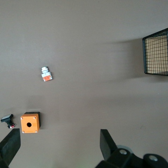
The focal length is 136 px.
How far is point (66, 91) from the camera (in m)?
0.633
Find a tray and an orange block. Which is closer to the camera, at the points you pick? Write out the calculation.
Tray: at (160, 52), depth ≈ 48.9 cm
Orange block: at (29, 129), depth ≈ 60.0 cm
Depths: 48.9 < 60.0
Answer: tray
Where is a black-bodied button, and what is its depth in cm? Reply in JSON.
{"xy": [8, 120], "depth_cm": 63.3}
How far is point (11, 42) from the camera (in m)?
0.609
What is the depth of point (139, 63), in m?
0.602
